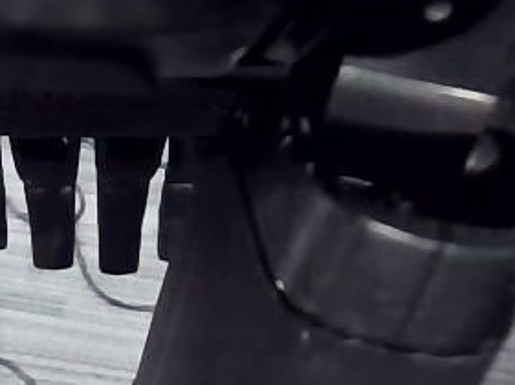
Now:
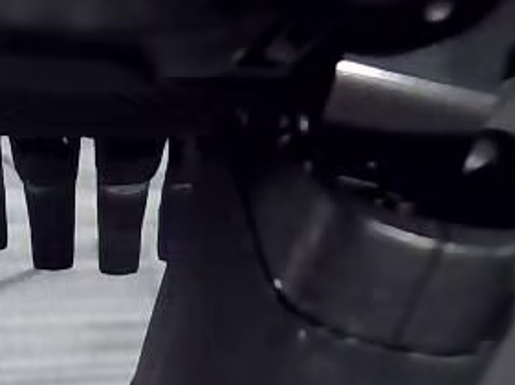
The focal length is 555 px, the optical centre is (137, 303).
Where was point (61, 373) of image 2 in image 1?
out of view
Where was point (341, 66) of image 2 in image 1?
on the gripper
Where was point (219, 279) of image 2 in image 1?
on the gripper
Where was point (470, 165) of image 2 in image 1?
on the gripper
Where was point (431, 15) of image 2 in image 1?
on the gripper
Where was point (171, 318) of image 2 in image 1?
on the gripper
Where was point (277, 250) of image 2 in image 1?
on the gripper
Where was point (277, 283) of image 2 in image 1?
on the gripper
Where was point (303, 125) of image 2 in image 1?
on the gripper
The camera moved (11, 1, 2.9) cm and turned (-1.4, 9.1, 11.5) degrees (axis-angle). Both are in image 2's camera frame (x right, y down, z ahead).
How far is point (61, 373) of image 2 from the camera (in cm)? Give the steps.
Match in image 1: out of view, so can't triangulate
Depth by eye ~ 65.3 cm
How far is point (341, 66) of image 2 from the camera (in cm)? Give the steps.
Match in image 1: it moves with the camera, so can't triangulate
Depth by eye ~ 5.2 cm
